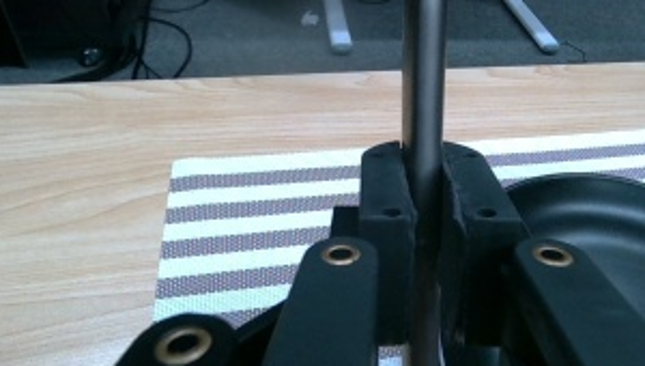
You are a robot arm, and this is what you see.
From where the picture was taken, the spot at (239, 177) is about 29 cm away.
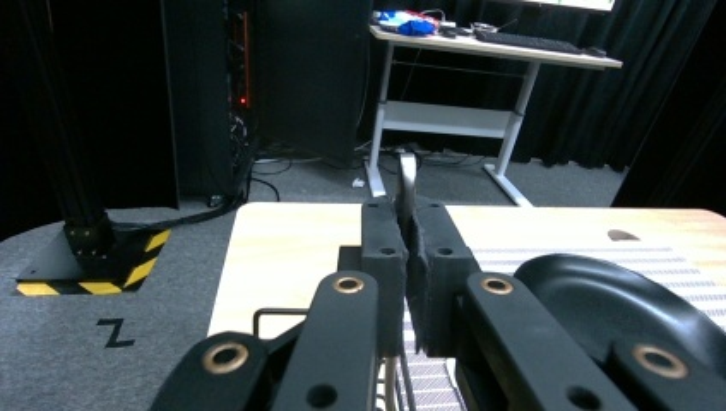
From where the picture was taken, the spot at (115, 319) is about 104 cm away.
